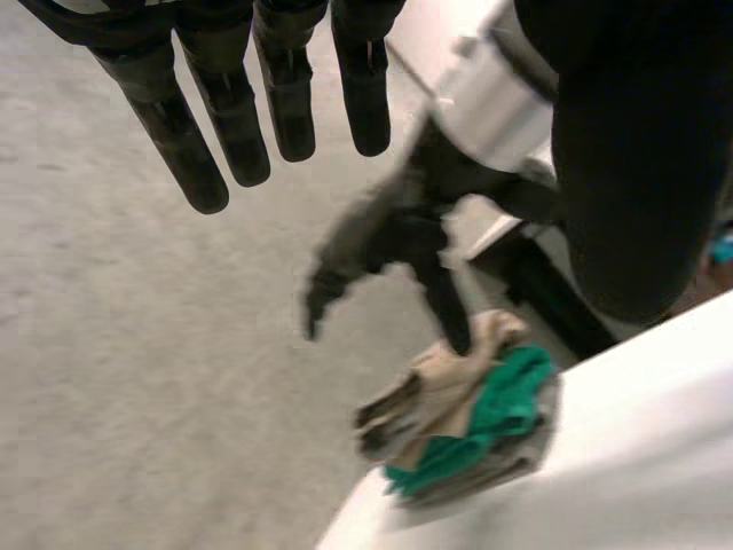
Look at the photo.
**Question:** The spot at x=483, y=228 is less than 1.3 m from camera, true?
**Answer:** no

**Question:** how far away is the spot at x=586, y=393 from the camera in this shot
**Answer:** About 52.7 cm from the camera.

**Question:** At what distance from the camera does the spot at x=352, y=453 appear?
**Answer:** The depth is 88.1 cm.

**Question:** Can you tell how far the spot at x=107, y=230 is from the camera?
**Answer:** Close to 80.7 cm.

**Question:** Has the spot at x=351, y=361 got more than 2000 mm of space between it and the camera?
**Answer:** no

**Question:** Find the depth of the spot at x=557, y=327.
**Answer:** Approximately 173.4 cm.

